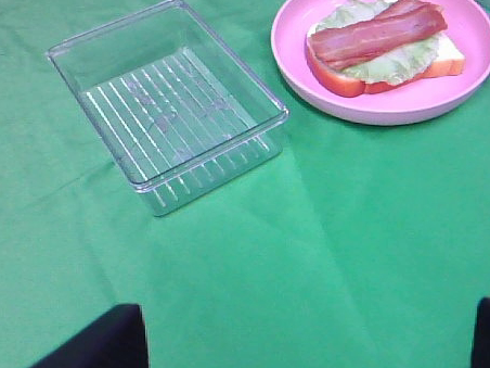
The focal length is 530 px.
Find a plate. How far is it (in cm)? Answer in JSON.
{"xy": [420, 101], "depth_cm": 48.8}
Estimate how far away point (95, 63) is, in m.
0.503
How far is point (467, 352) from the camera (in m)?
0.360
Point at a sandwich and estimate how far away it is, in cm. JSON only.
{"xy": [376, 47], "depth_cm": 49.2}
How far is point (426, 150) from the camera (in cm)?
46.0
